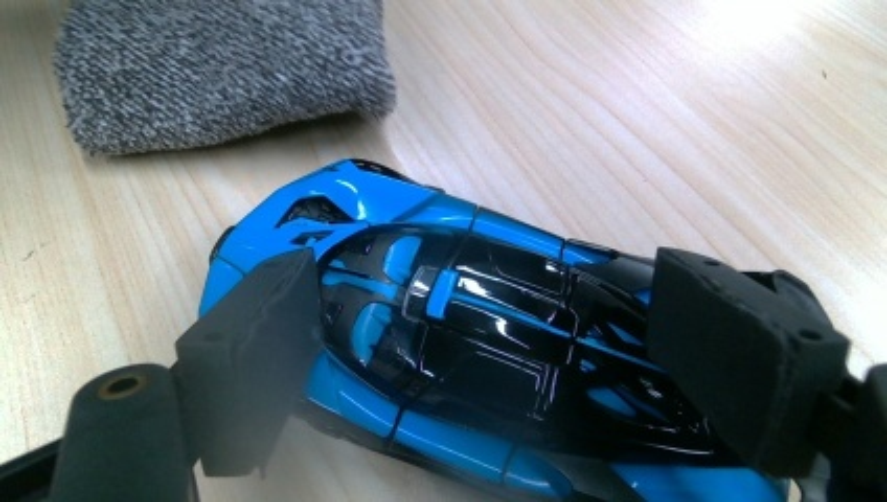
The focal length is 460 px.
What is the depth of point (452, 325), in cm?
9.9
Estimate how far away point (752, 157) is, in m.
0.17
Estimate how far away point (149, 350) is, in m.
0.12
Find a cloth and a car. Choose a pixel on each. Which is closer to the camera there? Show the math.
Cloth: at (210, 63), depth ≈ 13.9 cm
Car: at (398, 210), depth ≈ 11.9 cm
Comparison: 11.9 < 13.9
Answer: car
